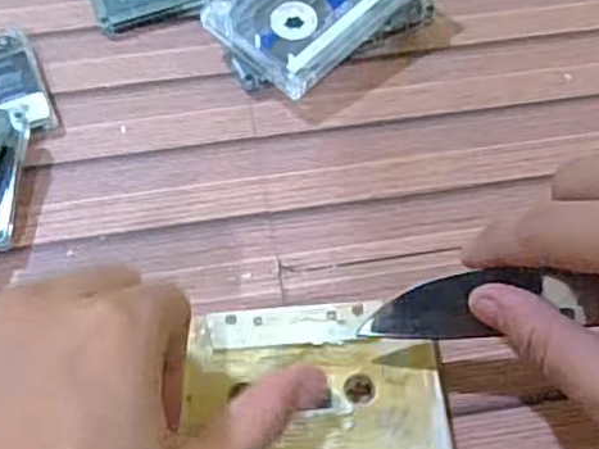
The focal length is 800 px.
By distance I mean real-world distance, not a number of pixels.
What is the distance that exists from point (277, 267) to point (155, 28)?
0.157m

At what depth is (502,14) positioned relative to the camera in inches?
16.52

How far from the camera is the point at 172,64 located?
0.401 metres

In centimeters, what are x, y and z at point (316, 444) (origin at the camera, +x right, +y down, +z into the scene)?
(0.6, 7.7, 27.7)

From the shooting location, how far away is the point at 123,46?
407 millimetres

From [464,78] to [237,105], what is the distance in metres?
0.110

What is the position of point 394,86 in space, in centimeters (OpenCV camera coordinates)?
(4.5, -6.5, 38.6)

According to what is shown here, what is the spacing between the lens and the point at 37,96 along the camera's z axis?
0.373 meters

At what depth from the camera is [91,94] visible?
15.30 inches

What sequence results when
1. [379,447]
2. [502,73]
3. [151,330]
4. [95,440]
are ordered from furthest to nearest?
[502,73]
[379,447]
[151,330]
[95,440]

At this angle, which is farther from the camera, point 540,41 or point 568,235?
point 540,41

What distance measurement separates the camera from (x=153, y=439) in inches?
8.59

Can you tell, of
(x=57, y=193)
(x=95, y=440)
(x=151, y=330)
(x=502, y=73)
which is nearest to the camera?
(x=95, y=440)

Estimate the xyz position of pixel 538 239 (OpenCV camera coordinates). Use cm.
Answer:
(7.4, 0.5, 24.7)

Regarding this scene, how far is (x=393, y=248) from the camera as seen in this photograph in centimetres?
33.2

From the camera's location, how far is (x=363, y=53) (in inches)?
15.62

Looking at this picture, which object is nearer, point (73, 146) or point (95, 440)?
point (95, 440)

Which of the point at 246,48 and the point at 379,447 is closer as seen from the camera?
the point at 379,447

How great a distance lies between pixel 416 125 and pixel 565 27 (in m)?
0.107

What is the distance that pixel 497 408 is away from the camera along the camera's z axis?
293 millimetres

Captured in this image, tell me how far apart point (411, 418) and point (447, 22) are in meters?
0.222

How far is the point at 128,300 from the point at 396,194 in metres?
0.157

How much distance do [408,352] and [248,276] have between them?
2.88 inches
